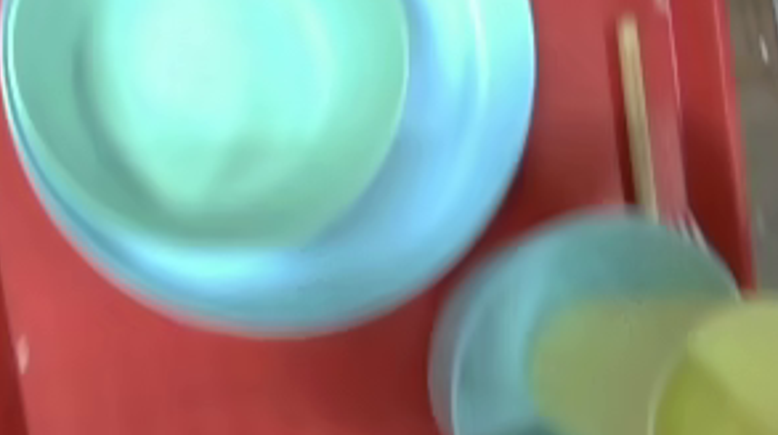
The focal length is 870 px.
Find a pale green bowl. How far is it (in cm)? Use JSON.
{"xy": [205, 38], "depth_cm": 30.1}
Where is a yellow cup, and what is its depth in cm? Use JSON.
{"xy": [691, 388], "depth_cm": 25.9}
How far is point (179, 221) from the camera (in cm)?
29.6
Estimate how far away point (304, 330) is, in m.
0.316
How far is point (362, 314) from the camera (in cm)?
30.4
